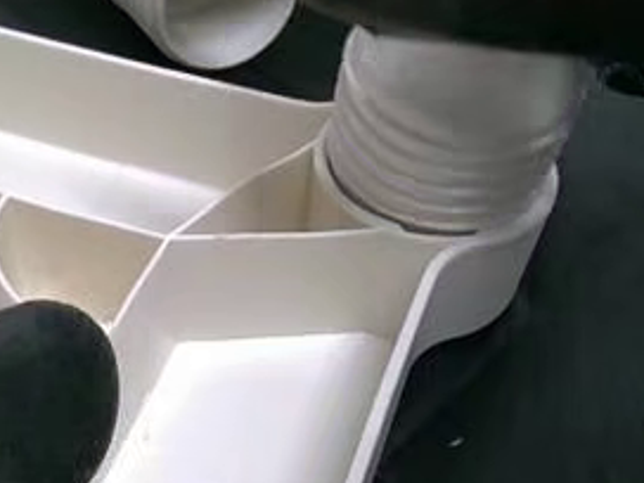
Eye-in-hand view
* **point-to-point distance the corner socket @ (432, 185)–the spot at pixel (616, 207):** 8.2 centimeters.
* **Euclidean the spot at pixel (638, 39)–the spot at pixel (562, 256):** 10.0 centimeters.
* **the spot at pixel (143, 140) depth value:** 22.4 centimeters.
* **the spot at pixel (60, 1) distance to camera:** 30.6 centimeters.
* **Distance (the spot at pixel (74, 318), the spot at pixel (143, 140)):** 13.3 centimeters.
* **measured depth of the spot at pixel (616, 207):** 25.1 centimeters.
